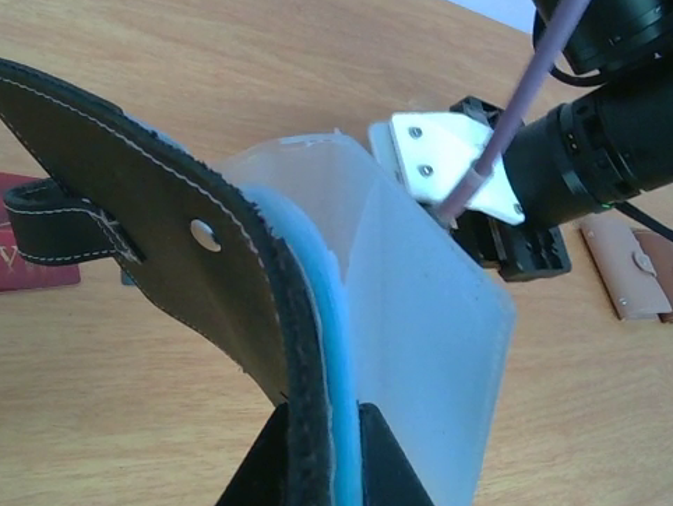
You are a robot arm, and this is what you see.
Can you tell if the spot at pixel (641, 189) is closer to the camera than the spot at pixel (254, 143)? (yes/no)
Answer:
Yes.
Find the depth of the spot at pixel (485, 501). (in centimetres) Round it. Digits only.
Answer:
35
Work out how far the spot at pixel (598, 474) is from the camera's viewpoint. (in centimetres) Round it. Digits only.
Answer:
42
